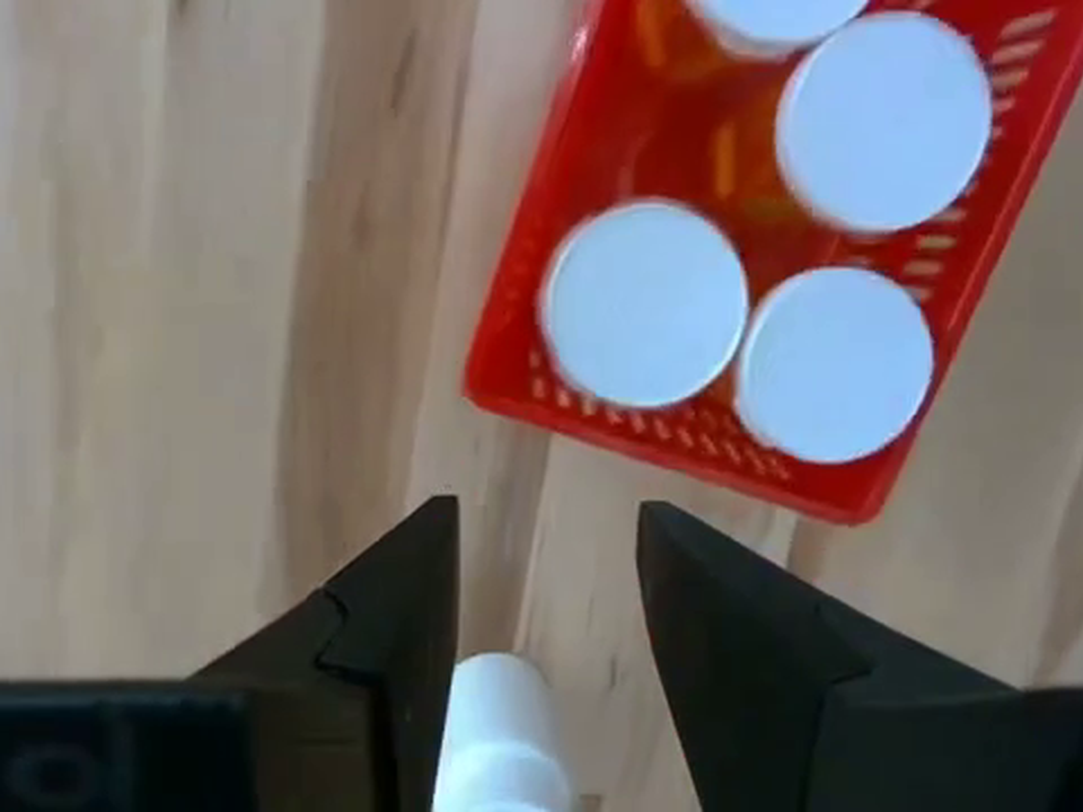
What's the camera's distance to the basket? Roughly is fine.
18 cm
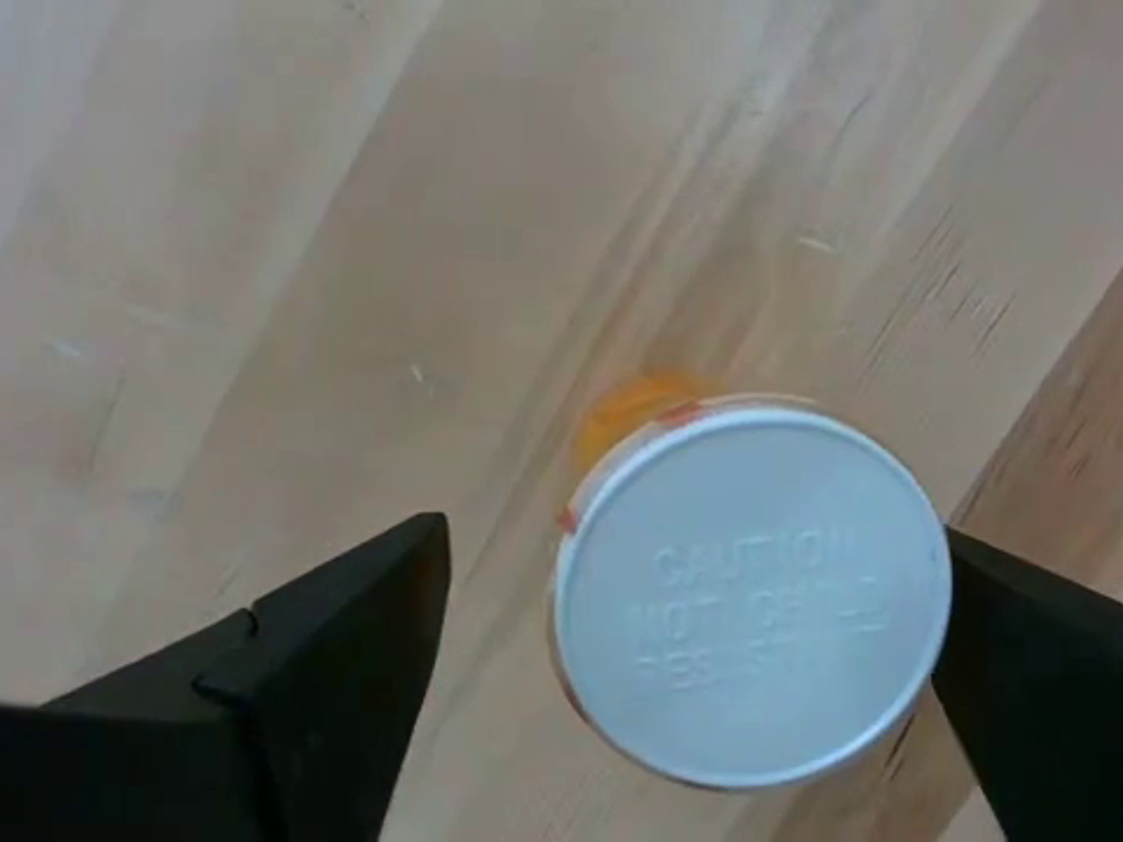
What's the camera's distance to the white cap? Roughly is fine.
8 cm
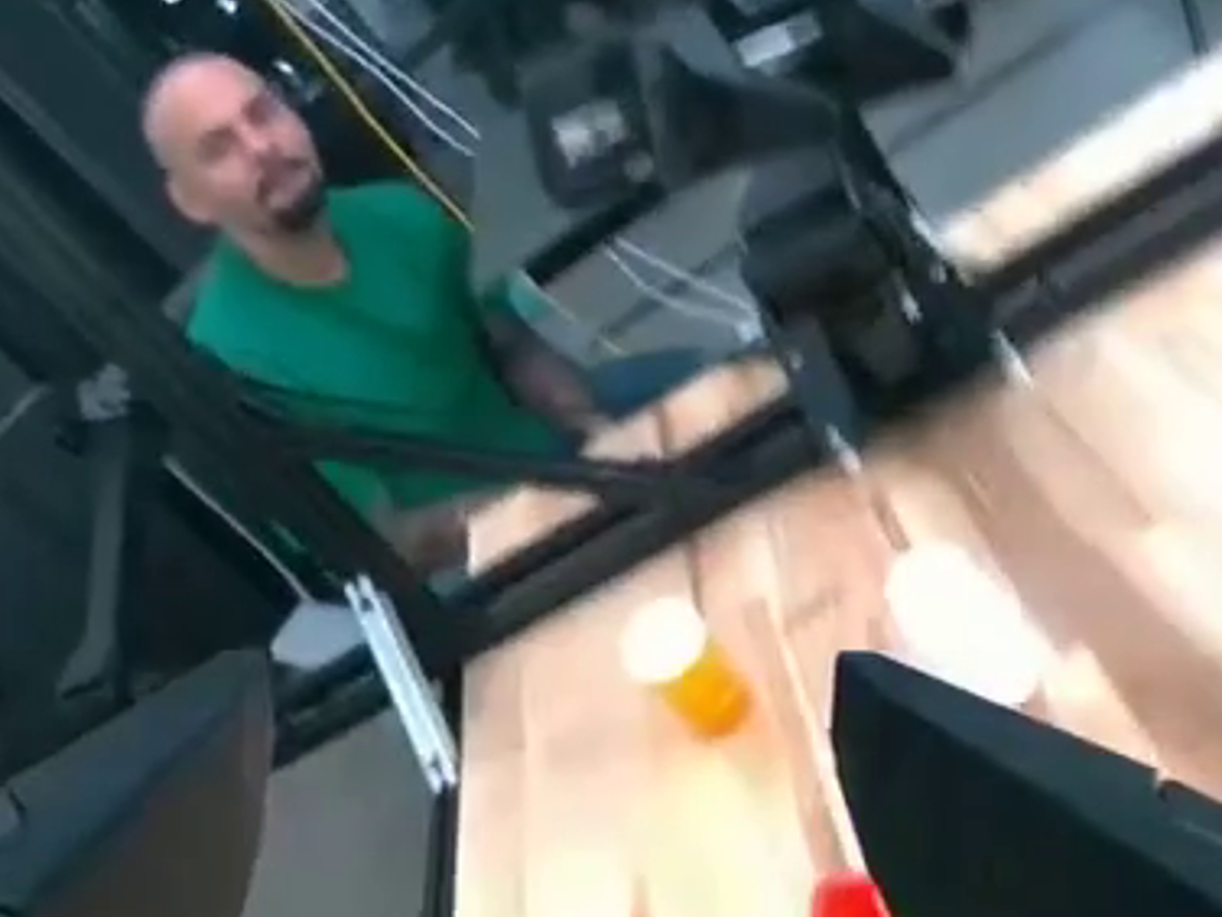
What's the camera's distance to the white cap near x=667, y=632? Roughly is fine.
55 cm
